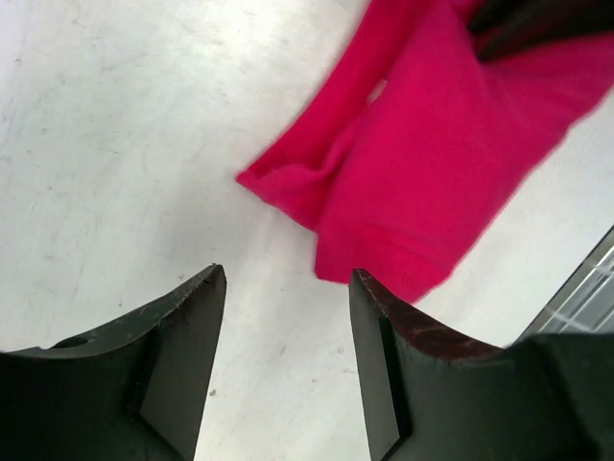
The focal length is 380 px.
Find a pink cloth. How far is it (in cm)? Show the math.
Location: (399, 178)
Edges: (345, 51), (511, 194)
Apparent size = sqrt((511 - 345)^2 + (194 - 51)^2) = 219 px
Actual size: about 11.8 cm
Distance from the camera = focal length * actual size / apparent size = 380 * 11.8 / 219 = 20.5 cm
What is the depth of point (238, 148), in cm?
22.1
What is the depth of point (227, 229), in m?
0.240
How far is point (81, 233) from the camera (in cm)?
23.0
